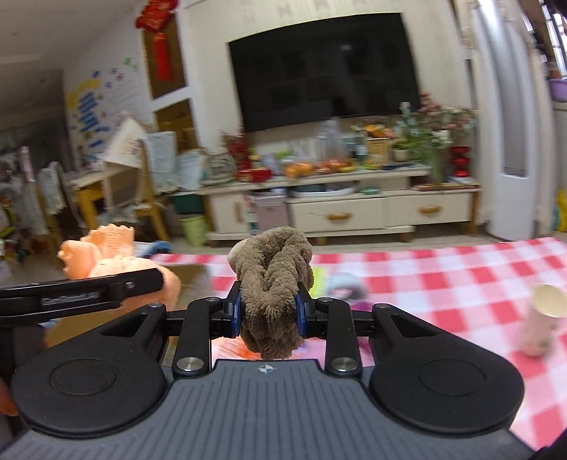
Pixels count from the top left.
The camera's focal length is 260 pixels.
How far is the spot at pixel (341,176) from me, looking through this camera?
130.7 centimetres or so.
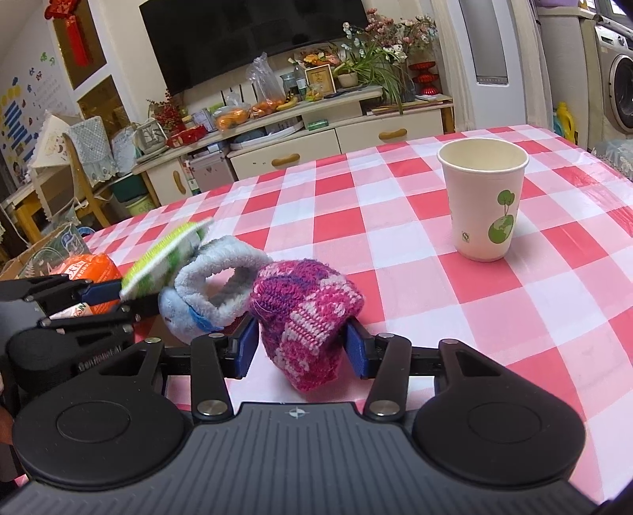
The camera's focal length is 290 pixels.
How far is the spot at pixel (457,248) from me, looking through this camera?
20.1 centimetres or so.
